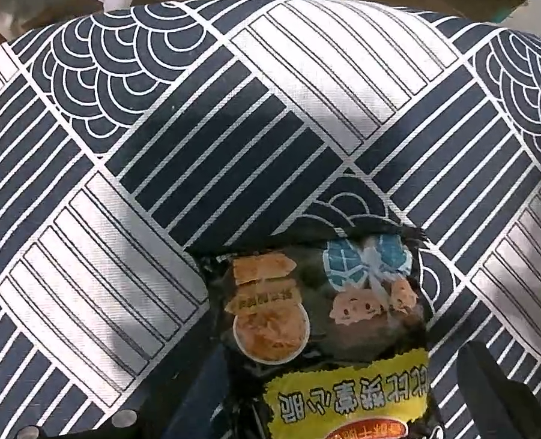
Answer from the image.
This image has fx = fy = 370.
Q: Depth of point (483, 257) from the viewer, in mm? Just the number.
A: 144
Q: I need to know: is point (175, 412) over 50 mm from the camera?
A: Yes.
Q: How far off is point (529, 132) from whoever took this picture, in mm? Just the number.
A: 144
